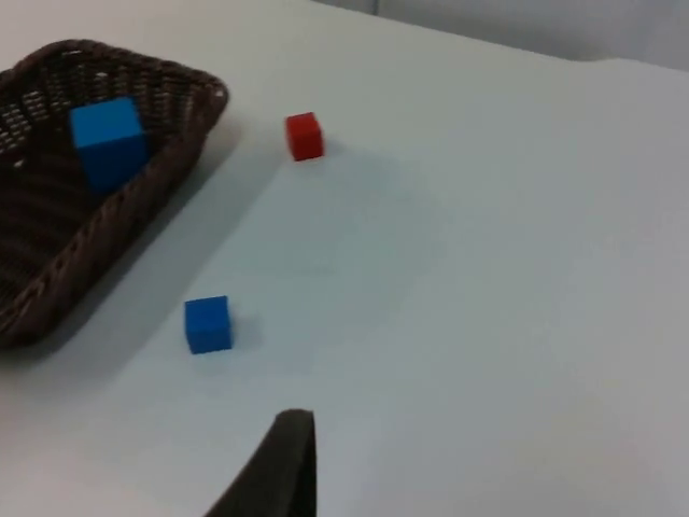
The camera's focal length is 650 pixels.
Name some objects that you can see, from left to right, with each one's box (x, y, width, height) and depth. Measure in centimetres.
- brown wicker basket: [0, 40, 229, 308], 52.3 cm
- small blue cube: [70, 97, 79, 97], 51.6 cm
- small blue cube: [185, 296, 48, 58], 44.0 cm
- red cube: [285, 112, 39, 50], 57.8 cm

